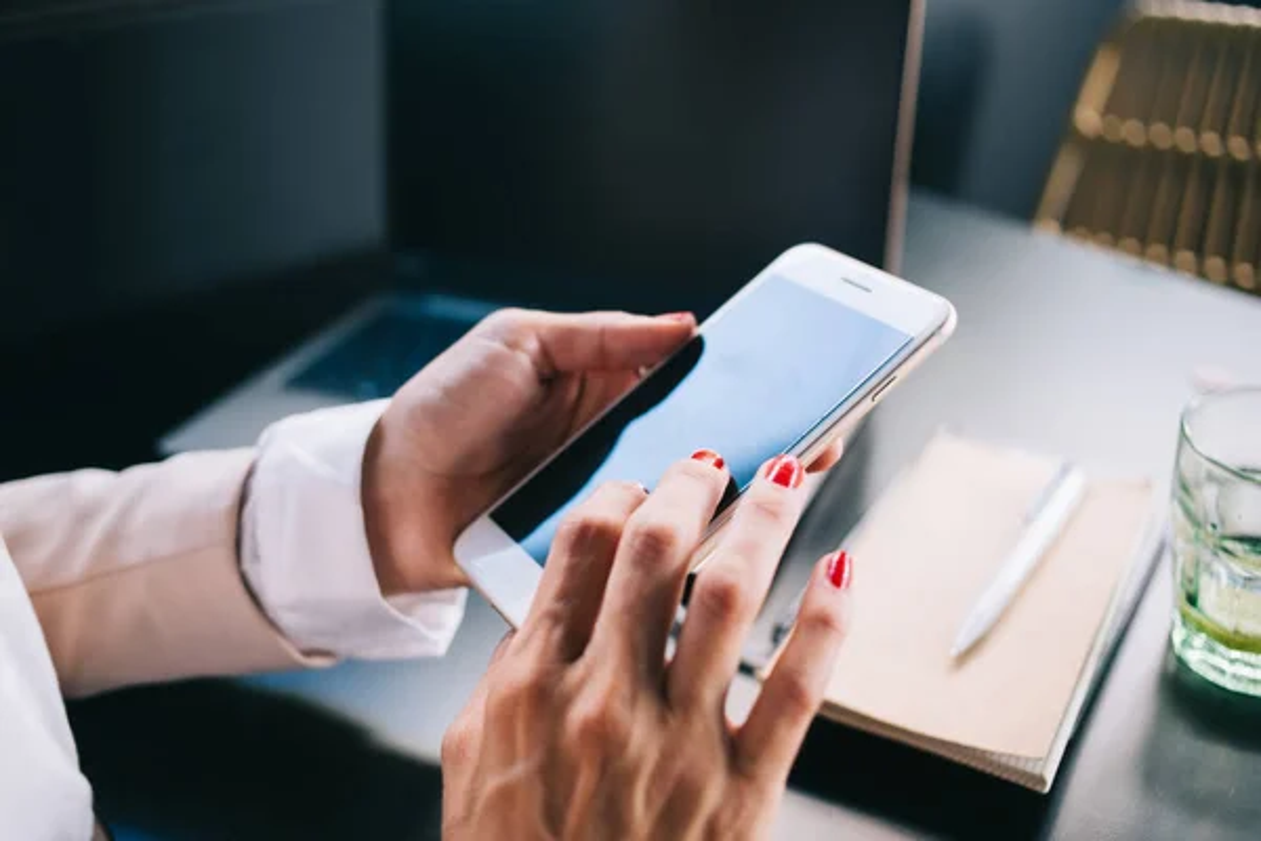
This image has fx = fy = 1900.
Measured across, the kraft paper notebook cover located at (948,581) comes to 6 inches.
